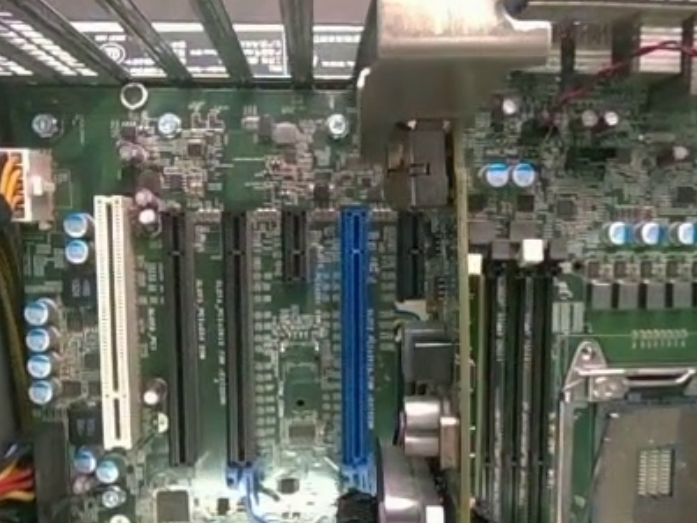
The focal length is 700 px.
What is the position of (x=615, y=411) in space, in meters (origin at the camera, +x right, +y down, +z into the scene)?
(0.100, 0.056, 0.254)

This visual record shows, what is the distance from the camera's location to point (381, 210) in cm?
24.8

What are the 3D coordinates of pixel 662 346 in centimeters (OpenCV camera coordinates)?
(11.9, 3.2, 25.5)

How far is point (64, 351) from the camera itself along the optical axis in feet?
0.801

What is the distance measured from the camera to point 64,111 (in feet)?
0.796

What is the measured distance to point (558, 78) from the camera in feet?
0.812

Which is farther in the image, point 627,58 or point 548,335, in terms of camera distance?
point 548,335

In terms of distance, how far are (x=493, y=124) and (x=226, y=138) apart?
9.5 centimetres

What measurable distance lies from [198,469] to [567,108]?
18.6 cm

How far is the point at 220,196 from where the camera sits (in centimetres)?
24.6

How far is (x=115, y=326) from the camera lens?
235mm

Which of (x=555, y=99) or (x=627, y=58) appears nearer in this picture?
(x=627, y=58)

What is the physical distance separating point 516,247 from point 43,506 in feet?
0.594

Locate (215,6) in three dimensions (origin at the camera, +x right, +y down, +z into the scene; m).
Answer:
(-0.031, -0.059, 0.166)

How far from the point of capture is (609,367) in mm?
254

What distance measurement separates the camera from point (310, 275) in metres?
0.248

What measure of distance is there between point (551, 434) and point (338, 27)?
0.164 metres

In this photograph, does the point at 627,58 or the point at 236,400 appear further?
the point at 236,400

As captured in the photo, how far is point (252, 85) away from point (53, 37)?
0.237 ft

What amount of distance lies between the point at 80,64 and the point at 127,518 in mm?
156

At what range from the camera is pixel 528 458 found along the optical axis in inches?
9.98
